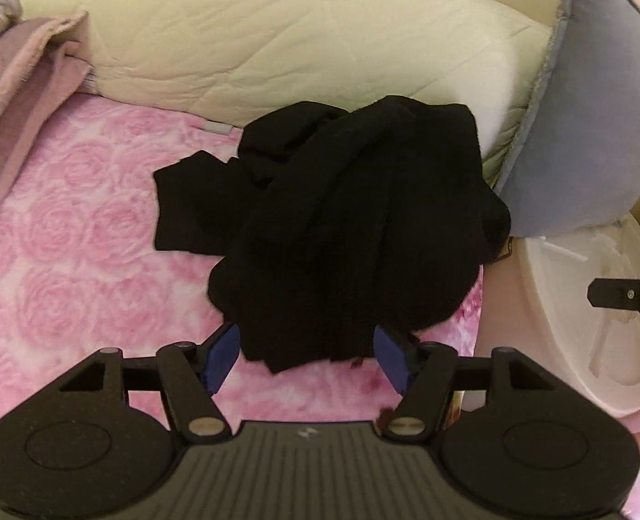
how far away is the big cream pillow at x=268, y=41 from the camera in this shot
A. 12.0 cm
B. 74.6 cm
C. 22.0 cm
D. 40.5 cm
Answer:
D
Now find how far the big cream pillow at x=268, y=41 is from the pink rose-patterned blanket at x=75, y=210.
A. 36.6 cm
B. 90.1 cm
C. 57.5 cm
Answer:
A
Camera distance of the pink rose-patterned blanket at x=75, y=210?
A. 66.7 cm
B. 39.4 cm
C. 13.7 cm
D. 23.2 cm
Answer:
B
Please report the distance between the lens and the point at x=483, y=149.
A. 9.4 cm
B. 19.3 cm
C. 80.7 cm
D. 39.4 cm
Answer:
D
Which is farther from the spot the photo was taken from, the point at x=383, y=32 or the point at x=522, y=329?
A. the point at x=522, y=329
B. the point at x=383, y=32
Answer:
A
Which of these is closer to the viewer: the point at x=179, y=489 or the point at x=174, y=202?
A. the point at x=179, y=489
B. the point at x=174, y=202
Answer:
A
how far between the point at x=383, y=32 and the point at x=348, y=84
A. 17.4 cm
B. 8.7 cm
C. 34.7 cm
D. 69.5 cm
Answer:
B
